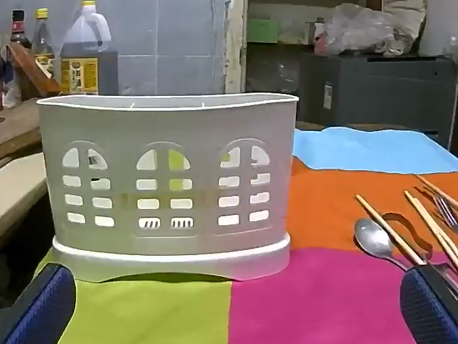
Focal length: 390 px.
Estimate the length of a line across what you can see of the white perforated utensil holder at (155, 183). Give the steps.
Actual span ≈ 17.3 cm
Edge pixels: (49, 188), (288, 186)
Span in the image = √((288 − 49)² + (188 − 186)²) = 239 px
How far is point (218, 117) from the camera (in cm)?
24.3
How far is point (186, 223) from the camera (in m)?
0.26
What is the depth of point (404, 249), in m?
0.31
